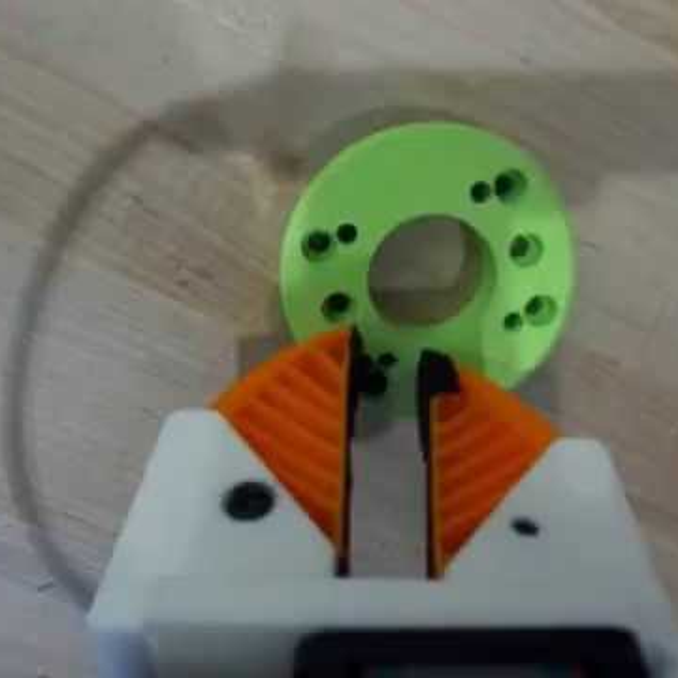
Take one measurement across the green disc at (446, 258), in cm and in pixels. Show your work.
Real size ~ 7.4 cm
Opposite edges: (284, 302), (567, 226)
Apparent size = sqrt((567 - 284)**2 + (302 - 226)**2) = 293 px
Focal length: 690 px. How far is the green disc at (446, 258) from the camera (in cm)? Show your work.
Depth = focal length * real size / apparent size = 690 * 7.4 / 293 = 17.4 cm
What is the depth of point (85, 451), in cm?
22.4
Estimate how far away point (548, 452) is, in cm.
12.2
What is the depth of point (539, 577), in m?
0.09
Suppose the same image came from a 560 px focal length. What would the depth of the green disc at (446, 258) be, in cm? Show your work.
Depth = focal length * real size / apparent size = 560 * 7.4 / 293 = 14.1 cm
